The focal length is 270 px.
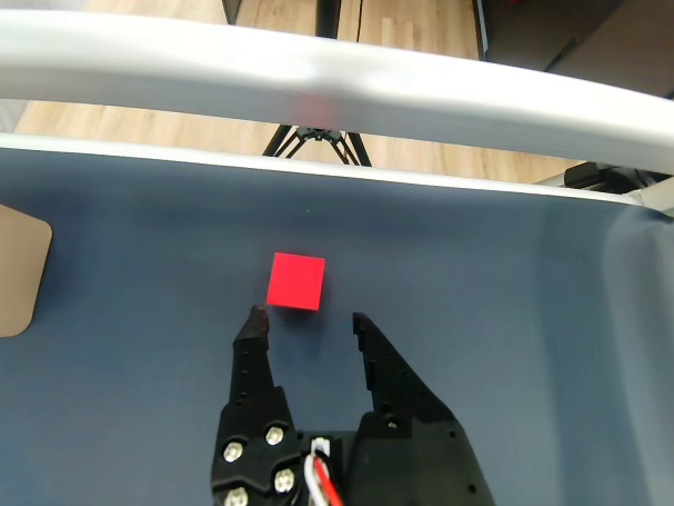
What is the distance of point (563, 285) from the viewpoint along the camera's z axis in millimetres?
206

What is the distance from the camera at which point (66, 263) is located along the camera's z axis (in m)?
0.16

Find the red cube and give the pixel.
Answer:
(297, 283)

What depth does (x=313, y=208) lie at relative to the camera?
0.19 m

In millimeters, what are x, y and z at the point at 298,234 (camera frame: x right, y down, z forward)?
(-26, -13, 185)

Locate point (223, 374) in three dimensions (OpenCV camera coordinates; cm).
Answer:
(-6.8, 7.2, 16.4)

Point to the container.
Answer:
(14, 268)

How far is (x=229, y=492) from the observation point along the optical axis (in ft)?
0.23

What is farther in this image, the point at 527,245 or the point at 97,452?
the point at 527,245

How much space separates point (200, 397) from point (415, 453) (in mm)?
136

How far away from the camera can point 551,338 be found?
0.20 metres

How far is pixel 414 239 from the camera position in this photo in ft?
0.64

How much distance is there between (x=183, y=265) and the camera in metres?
0.17

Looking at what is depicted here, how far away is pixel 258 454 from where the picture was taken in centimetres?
7.5

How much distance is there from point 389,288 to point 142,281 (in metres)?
0.16

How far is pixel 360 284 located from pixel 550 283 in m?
0.14

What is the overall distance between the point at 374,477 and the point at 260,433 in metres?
0.03
